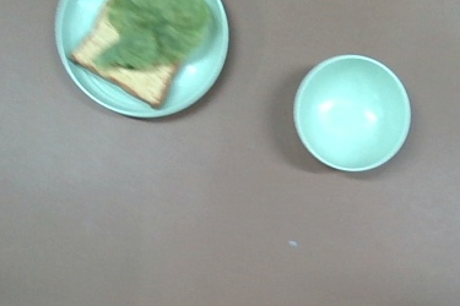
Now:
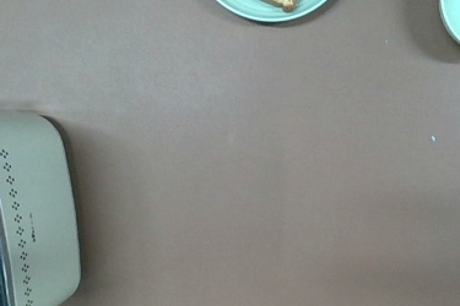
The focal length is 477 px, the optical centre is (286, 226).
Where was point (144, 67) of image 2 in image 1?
[3, 145]
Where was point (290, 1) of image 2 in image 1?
[156, 100]
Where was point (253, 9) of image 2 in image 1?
[120, 102]
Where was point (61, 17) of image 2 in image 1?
out of view
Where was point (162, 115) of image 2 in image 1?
[16, 195]
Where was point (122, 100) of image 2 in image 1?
out of view
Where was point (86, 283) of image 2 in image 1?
out of view
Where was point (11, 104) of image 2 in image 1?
out of view
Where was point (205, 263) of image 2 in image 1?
out of view
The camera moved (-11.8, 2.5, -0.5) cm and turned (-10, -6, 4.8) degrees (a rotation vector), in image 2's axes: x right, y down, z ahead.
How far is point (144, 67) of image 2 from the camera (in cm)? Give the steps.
Same point in image 1: (3, 145)
Lens distortion: small
With the camera's turn undone = (3, 145) rotated by (10, 6, -4.8) degrees = (48, 85)
Parallax in x = 48 - 144 = -96 px
Pixels from centre = 48 - 286 = -238 px
Depth = (focal length · move right - pixels from centre · move ahead) / parallax = (477 · (-11.8) - (-238) · (-0.5)) / (-96) = (-5628.6 - 119) / (-96) = -5747.6 / (-96) = 59.9 cm
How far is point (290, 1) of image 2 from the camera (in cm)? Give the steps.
Same point in image 1: (156, 100)
Lens distortion: small
With the camera's turn undone = (156, 100) rotated by (10, 6, -4.8) degrees = (188, 20)
Parallax in x = 188 - 290 = -102 px
Pixels from centre = 188 - 286 = -98 px
Depth = (focal length · move right - pixels from centre · move ahead) / parallax = (477 · (-11.8) - (-98) · (-0.5)) / (-102) = (-5628.6 - 49) / (-102) = -5677.6 / (-102) = 55.7 cm
